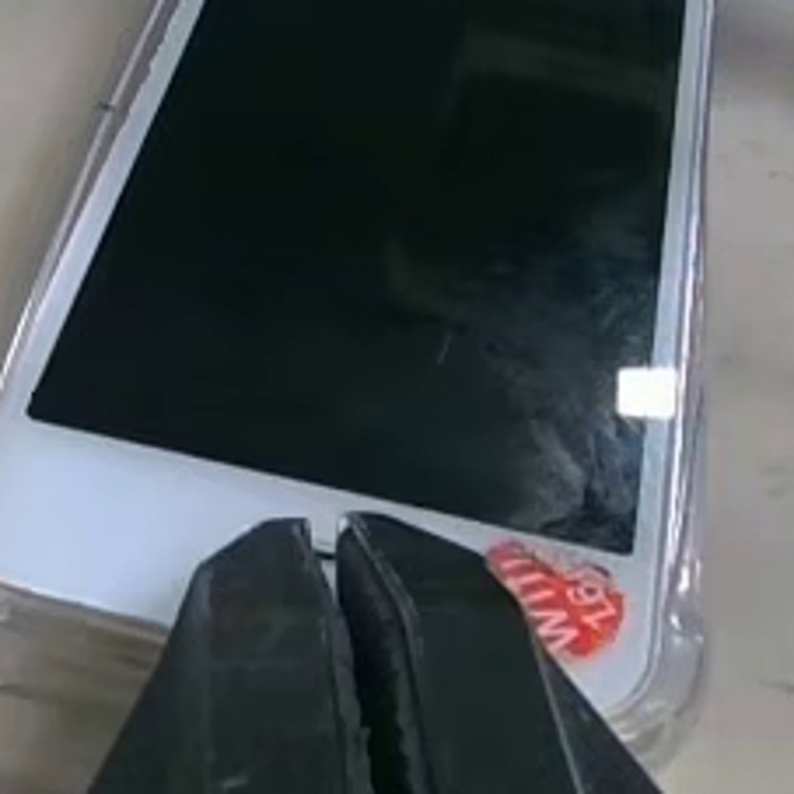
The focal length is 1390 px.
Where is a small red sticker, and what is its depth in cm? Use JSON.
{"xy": [575, 606], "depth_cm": 10.7}
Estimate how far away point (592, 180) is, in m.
0.137
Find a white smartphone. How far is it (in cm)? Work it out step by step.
Position in the image: (376, 267)
Edge pixels: (91, 177), (696, 294)
Size in the image = √((696 - 91)² + (294 - 177)²) = 616 px
Actual size ≈ 5.8 cm
Distance = focal length × actual size / size in the image = 1390 × 5.8 / 616 = 13.1 cm
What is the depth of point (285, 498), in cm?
11.2
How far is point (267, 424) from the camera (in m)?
0.117
